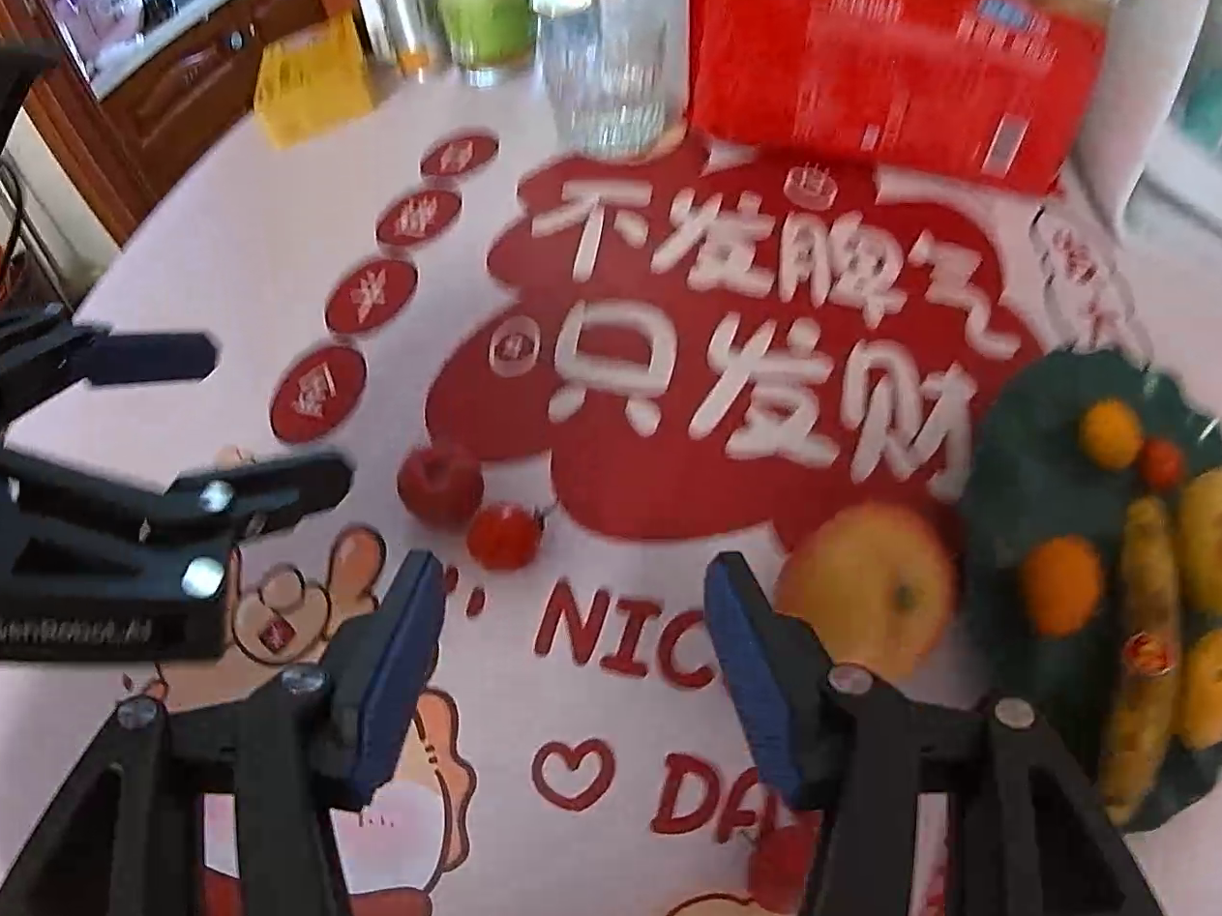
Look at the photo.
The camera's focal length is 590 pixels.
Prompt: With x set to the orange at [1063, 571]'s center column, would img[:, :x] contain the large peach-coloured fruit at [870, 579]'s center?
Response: yes

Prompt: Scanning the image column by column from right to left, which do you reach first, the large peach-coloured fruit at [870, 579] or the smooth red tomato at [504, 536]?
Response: the large peach-coloured fruit

